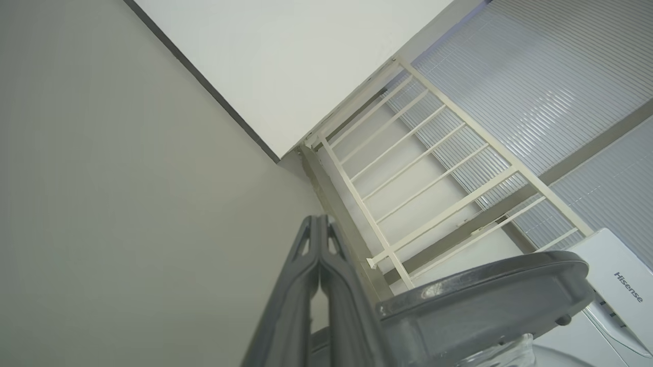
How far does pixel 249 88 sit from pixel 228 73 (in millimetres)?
134

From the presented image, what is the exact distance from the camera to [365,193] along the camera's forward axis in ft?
4.609

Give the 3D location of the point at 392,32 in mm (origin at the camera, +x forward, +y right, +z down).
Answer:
(1112, 305, -665)

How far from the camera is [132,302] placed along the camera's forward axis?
500 millimetres

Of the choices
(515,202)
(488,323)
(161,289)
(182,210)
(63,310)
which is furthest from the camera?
(515,202)

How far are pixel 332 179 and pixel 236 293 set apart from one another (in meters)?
0.986

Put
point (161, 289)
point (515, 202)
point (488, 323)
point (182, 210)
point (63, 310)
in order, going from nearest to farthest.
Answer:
point (488, 323) < point (63, 310) < point (161, 289) < point (182, 210) < point (515, 202)

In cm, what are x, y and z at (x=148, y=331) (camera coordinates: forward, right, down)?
(48.9, -36.0, 31.2)

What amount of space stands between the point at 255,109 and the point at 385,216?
892mm

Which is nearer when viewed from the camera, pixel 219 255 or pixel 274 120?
pixel 219 255

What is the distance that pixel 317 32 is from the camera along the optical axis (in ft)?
3.800

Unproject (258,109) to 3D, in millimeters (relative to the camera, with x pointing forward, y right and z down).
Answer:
(1316, -357, -369)

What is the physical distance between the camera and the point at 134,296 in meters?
0.512

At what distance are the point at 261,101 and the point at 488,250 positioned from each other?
1284 millimetres

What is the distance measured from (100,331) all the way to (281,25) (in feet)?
4.175

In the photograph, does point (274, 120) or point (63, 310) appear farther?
point (274, 120)

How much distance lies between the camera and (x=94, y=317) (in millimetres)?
437

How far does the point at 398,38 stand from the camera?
1115 millimetres

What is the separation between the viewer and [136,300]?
50.9cm

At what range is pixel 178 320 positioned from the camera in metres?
0.543

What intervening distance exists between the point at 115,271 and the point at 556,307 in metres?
0.713

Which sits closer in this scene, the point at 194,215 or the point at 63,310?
the point at 63,310

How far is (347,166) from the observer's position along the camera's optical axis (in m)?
1.510
